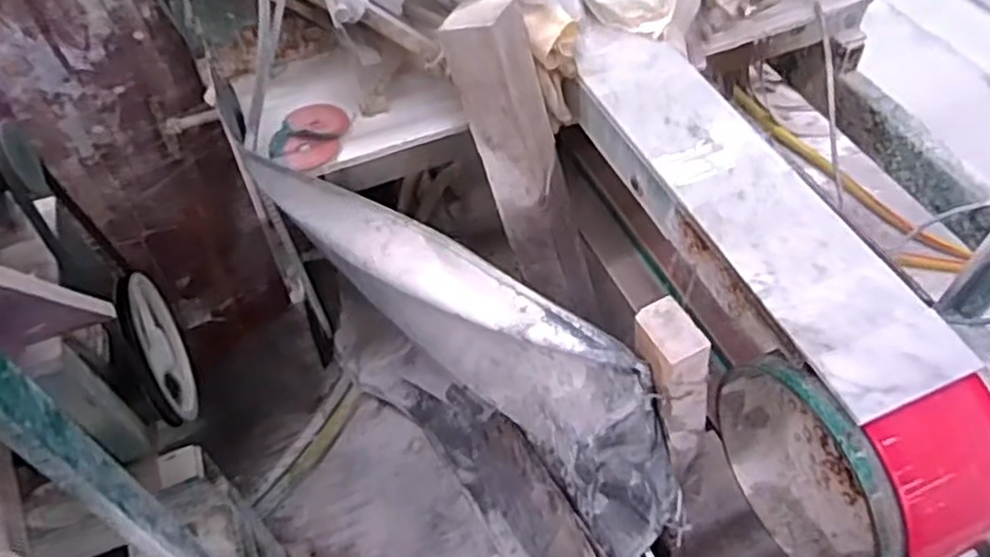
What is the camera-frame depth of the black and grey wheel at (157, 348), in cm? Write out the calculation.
Edge pixels: (130, 270), (182, 426)
True span across the view ≈ 22.1 cm
Span in the image = √((182 − 130)² + (426 − 270)²) = 164 px
Focal length ≈ 740 px
Distance from the camera = focal length × true span ÷ span in the image = 740 × 22.1 ÷ 164 = 99.7 cm
